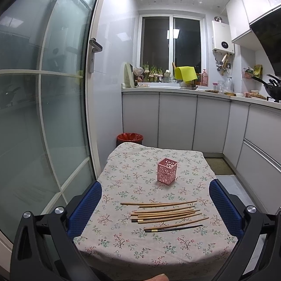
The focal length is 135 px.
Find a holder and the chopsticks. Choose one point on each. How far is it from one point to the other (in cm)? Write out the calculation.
Holder: at (167, 168), depth ≈ 60.2 cm
Chopsticks: at (166, 216), depth ≈ 44.6 cm
Gap in the image plane ≈ 15.7 cm
Depth gap = 60.2 - 44.6 = 15.6 cm
Total distance = √(gap in the image plane² + depth gap²) = √(15.7² + 15.6²) = 22.1 cm
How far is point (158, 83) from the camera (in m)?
1.83
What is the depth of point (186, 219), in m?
0.43
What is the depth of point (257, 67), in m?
1.21
